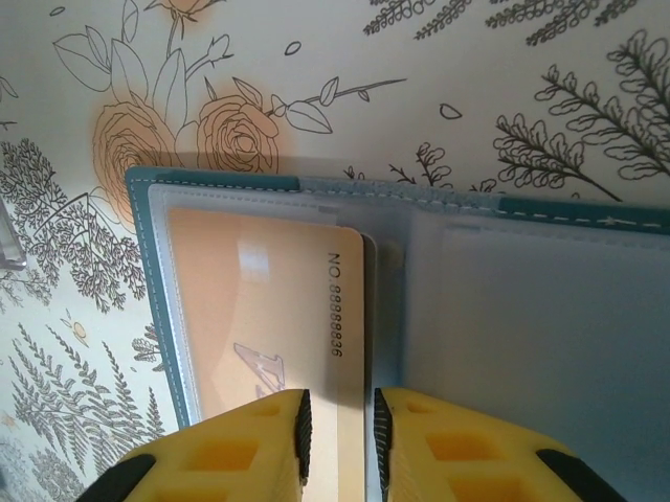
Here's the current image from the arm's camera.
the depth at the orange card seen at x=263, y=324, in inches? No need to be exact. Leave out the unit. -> 4
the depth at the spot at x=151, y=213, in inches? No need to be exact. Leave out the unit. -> 4
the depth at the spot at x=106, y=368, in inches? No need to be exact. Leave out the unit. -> 7
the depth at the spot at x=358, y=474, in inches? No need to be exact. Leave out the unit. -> 4
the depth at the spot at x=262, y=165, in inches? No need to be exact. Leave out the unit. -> 4
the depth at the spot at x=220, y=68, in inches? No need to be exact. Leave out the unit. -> 4
